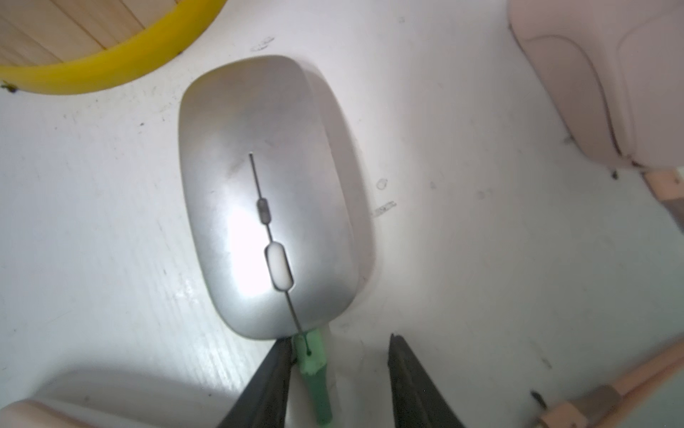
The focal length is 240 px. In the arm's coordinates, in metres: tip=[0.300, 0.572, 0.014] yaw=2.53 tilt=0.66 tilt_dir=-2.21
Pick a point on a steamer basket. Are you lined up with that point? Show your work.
Steamer basket: pixel (110, 70)
Spot straight below the gripper: (341, 348)
Gap right in the image ~ -0.104 m
Gap up in the image ~ 0.108 m
Image right, in the arm's axes = (cos(yaw), sin(yaw)) = (cos(2.53), sin(2.53)) = (-0.819, 0.574)
Image up, in the arm's axes = (-sin(yaw), cos(yaw)) = (-0.574, -0.819)
Move = gap right * image right + gap up * image up = -0.104 * (-0.819, 0.574) + 0.108 * (-0.574, -0.819) = (0.023, -0.148) m
Goal = tip + move = (0.300, 0.572) + (0.023, -0.148) = (0.323, 0.424) m
Distance to move = sqrt(0.023**2 + (-0.148)**2) = 0.150 m
Lined up (within 0.02 m)? 0.150 >= 0.02, so no
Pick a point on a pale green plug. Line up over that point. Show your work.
Pale green plug: pixel (313, 367)
Spot straight below the gripper: (341, 348)
Gap right in the image ~ -0.011 m
Gap up in the image ~ -0.004 m
Image right, in the arm's axes = (cos(yaw), sin(yaw)) = (cos(2.53), sin(2.53)) = (-0.819, 0.574)
Image up, in the arm's axes = (-sin(yaw), cos(yaw)) = (-0.574, -0.819)
Move = gap right * image right + gap up * image up = -0.011 * (-0.819, 0.574) + (-0.004) * (-0.574, -0.819) = (0.011, -0.003) m
Goal = tip + move = (0.300, 0.572) + (0.011, -0.003) = (0.311, 0.569) m
Distance to move = sqrt(0.011**2 + (-0.003)**2) = 0.011 m
Lined up to begin with (within 0.02 m)? 0.011 < 0.02, so yes
